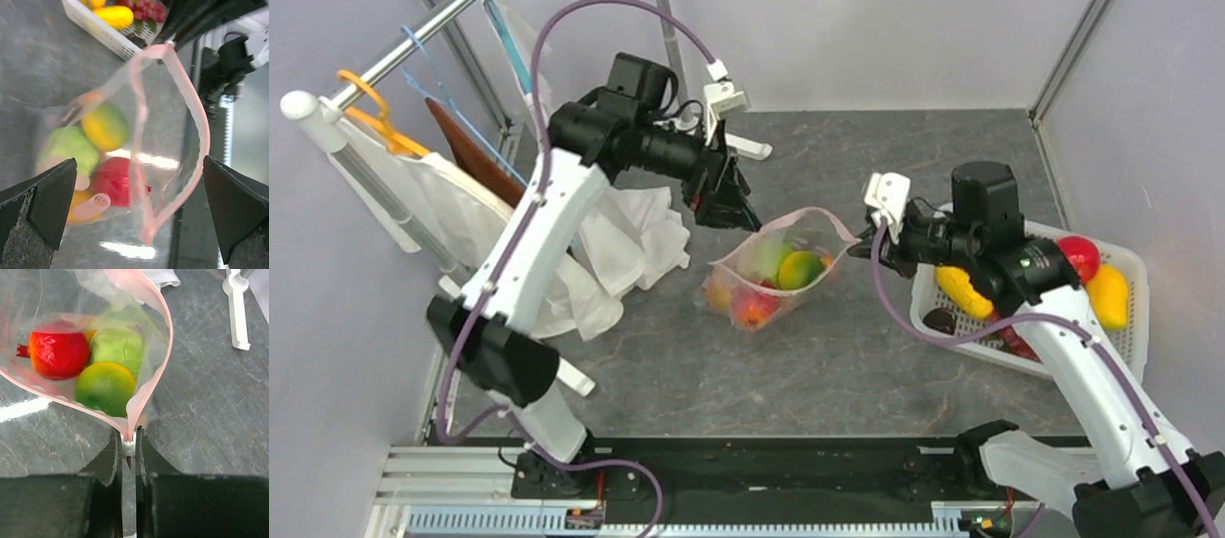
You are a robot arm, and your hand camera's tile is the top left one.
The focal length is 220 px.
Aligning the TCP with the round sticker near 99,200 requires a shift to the left.
